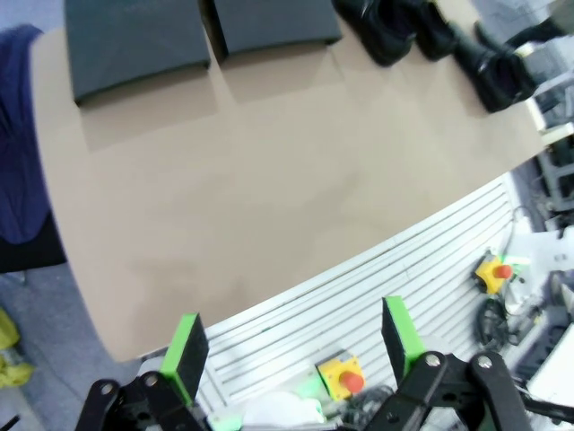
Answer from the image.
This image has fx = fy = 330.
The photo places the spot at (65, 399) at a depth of 104.5 centimeters.
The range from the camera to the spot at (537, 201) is 215.6 centimeters.
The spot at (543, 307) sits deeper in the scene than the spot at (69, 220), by 43.1 centimeters.
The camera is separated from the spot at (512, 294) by 79.7 centimeters.
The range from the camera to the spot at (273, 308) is 62.5 centimeters.
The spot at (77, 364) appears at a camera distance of 109.4 centimeters.
